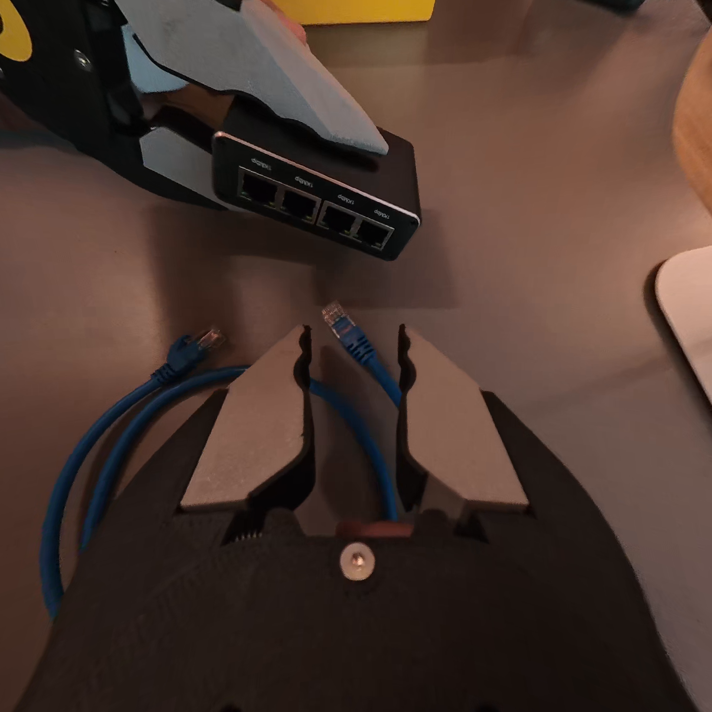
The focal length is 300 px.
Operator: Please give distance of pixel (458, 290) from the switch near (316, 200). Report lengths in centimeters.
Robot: Estimated: 9.6 centimeters.
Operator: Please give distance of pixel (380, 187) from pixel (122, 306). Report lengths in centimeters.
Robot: Estimated: 15.9 centimeters.
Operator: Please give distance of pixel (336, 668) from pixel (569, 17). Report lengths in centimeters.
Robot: Estimated: 39.2 centimeters.
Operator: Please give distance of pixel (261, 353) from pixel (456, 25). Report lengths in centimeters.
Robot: Estimated: 29.1 centimeters.
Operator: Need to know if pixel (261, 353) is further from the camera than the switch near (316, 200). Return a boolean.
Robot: true
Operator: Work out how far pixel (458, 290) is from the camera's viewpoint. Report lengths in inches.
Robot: It's roughly 6.8 inches from the lens.
